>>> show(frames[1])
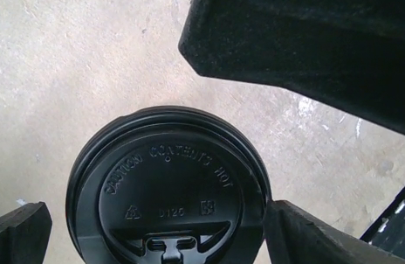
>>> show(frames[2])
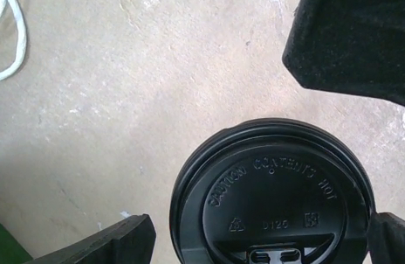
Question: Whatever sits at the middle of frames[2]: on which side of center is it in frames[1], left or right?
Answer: Left.

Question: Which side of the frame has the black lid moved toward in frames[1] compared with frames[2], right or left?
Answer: Left.

